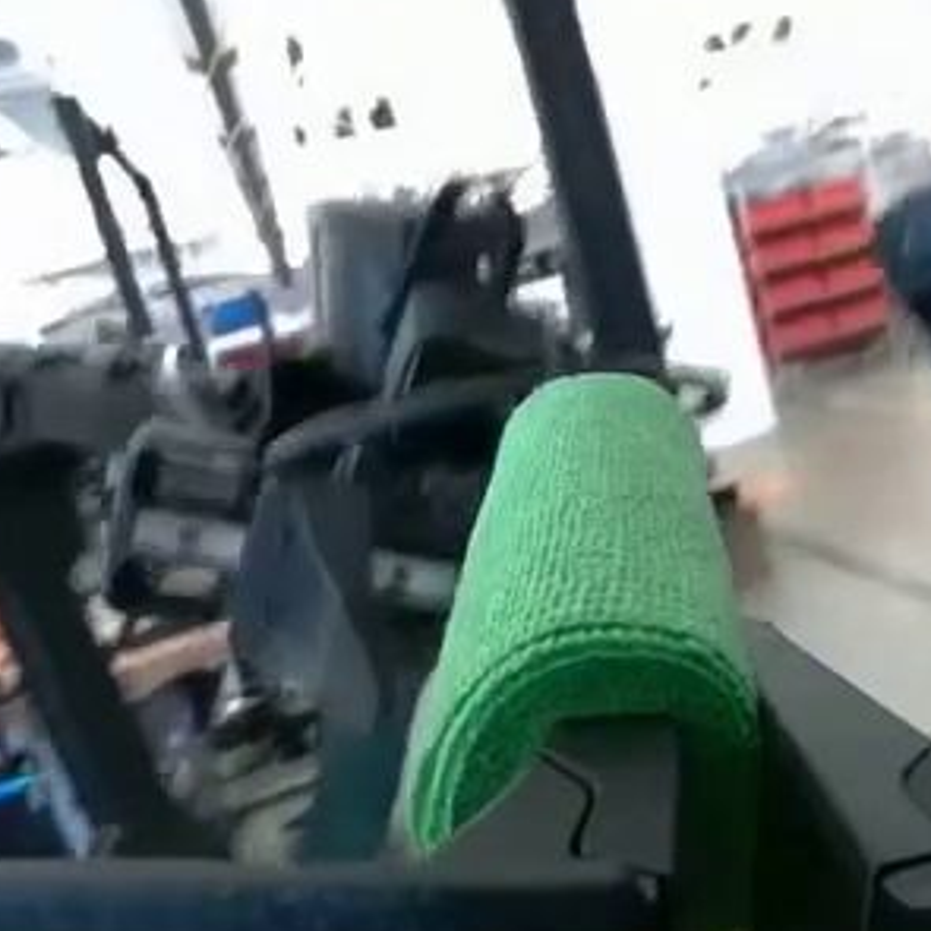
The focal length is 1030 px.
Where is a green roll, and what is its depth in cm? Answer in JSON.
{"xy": [594, 607], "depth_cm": 8.5}
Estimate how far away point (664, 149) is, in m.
5.011
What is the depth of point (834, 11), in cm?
509.2
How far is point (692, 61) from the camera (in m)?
5.025
